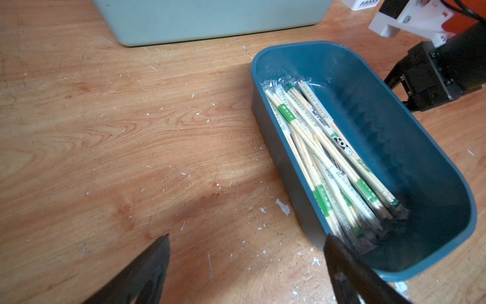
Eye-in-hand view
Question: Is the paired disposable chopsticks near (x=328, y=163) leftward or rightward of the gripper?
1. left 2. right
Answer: 2

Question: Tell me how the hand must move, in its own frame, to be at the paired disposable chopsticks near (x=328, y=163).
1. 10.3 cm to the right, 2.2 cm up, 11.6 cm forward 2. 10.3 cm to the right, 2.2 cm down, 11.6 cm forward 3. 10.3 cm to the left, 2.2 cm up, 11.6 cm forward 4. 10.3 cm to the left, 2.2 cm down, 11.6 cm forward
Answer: 2

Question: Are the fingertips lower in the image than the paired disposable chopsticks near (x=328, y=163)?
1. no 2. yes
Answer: 2

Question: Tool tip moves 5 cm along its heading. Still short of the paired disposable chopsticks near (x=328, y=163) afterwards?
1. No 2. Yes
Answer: 2

